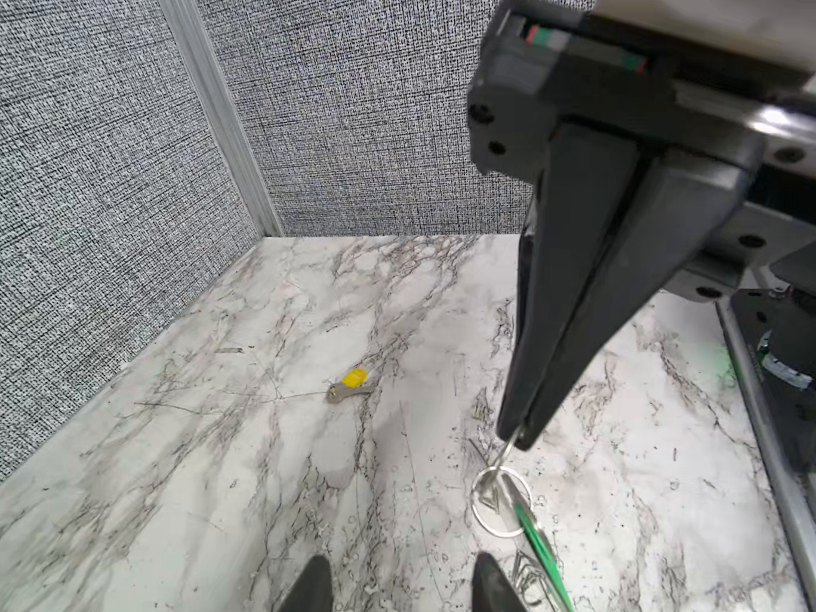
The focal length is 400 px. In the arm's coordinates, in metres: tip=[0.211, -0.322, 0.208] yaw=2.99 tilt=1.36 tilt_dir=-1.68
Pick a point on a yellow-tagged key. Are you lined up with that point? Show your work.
Yellow-tagged key: at (352, 381)
Spot straight below the gripper: below the picture
Gap right in the picture ≈ -0.082 m
Gap up in the picture ≈ 0.280 m
Picture right, in the arm's axes = (cos(yaw), sin(yaw)) = (cos(2.99), sin(2.99)) = (-0.989, 0.151)
Picture up, in the arm's axes = (-sin(yaw), cos(yaw)) = (-0.151, -0.989)
Move = gap right · picture right + gap up · picture up = -0.082 · (-0.989, 0.151) + 0.280 · (-0.151, -0.989) = (0.039, -0.289) m
Target = tip + move = (0.211, -0.322) + (0.039, -0.289) = (0.250, -0.611) m
Length of the move = √(0.039² + (-0.289)²) = 0.292 m
Lined up (within 0.02 m)? 0.292 ≥ 0.02, so no
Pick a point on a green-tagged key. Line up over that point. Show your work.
Green-tagged key: at (537, 541)
Spot straight below the gripper: below the picture
Gap right in the picture ≈ 0.065 m
Gap up in the picture ≈ 0.095 m
Picture right, in the arm's axes = (cos(yaw), sin(yaw)) = (cos(2.99), sin(2.99)) = (-0.989, 0.151)
Picture up, in the arm's axes = (-sin(yaw), cos(yaw)) = (-0.151, -0.989)
Move = gap right · picture right + gap up · picture up = 0.065 · (-0.989, 0.151) + 0.095 · (-0.151, -0.989) = (-0.079, -0.084) m
Target = tip + move = (0.211, -0.322) + (-0.079, -0.084) = (0.132, -0.406) m
Length of the move = √((-0.079)² + (-0.084)²) = 0.115 m
Already lined up (within 0.02 m)? 0.115 ≥ 0.02, so no
